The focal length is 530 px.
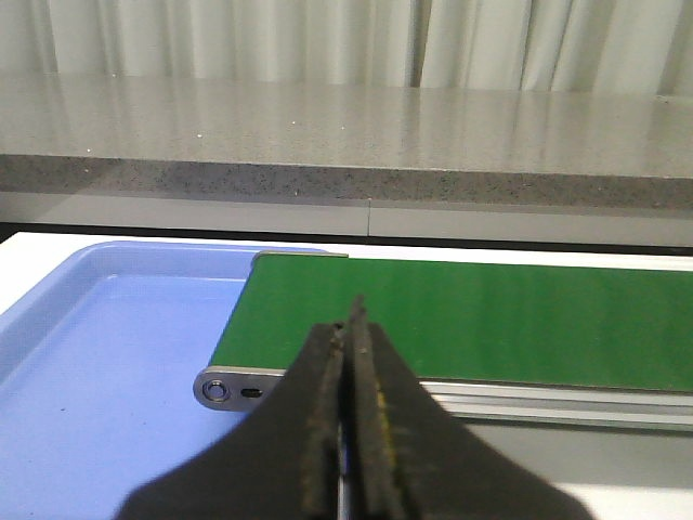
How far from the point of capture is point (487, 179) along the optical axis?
593 millimetres

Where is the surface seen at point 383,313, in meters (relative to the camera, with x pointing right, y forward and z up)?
(0.025, 0.364, -0.053)

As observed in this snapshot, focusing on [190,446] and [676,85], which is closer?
[190,446]

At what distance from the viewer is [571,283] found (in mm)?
409

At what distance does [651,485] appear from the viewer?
1.058 ft

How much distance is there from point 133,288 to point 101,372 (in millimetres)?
126

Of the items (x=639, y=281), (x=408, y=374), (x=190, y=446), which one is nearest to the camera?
(x=408, y=374)

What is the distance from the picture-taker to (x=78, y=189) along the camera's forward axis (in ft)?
2.01

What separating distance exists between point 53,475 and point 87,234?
0.38 metres

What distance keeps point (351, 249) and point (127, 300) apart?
24.7 cm

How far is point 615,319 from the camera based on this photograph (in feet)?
1.20

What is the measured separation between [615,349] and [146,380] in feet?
1.05

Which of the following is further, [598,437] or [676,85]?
[676,85]

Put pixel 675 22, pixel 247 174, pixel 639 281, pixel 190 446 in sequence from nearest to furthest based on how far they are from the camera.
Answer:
pixel 190 446
pixel 639 281
pixel 247 174
pixel 675 22

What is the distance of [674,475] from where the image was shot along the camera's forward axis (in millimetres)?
330

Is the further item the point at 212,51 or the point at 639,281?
the point at 212,51

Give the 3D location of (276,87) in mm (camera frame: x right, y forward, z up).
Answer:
(-144, 1082, 303)

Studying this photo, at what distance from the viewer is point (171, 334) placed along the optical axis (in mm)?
445

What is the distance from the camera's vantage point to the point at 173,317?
46.7 cm

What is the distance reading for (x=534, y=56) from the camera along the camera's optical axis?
3.643ft

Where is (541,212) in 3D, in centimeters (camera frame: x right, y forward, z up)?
(22.4, 61.5, 2.7)

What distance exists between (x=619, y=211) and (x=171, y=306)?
496 millimetres

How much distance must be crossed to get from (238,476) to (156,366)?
14.73 inches
